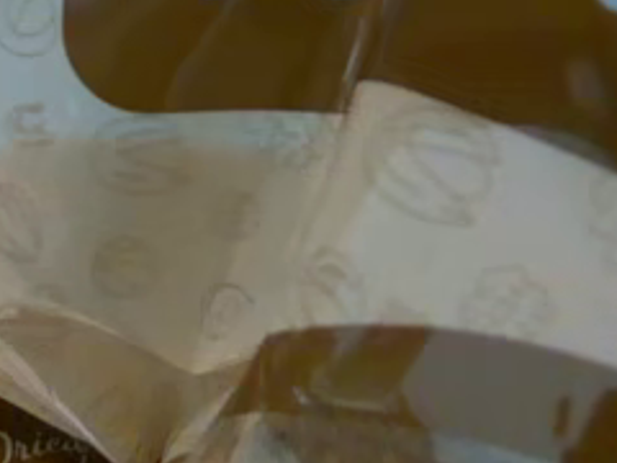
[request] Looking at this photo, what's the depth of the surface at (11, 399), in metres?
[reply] It's 0.087 m away.
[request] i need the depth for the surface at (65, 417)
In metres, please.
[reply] Close to 0.087 m.
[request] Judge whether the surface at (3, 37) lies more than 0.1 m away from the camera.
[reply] No.
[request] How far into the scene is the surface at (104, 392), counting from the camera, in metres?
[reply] The camera is 0.086 m from the surface at (104, 392).
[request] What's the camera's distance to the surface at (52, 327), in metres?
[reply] Roughly 0.083 m from the viewpoint.
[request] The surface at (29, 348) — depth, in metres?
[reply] It's 0.084 m away.
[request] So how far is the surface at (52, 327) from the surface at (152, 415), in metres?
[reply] Roughly 0.014 m in a straight line.
